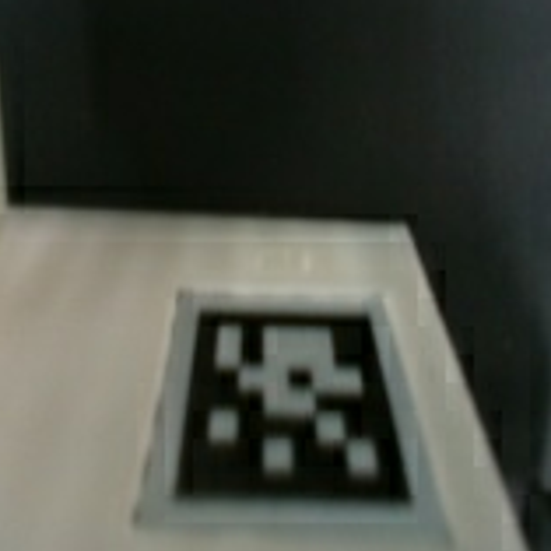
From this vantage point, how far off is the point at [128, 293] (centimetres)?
6.5 cm
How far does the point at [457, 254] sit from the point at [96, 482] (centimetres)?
5.5 cm
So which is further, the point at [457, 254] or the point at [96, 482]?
the point at [457, 254]
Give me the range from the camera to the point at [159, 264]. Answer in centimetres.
7.0 cm
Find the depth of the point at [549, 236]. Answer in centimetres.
8.1 cm
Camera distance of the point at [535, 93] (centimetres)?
7.6 cm
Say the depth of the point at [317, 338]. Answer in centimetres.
6.1 cm
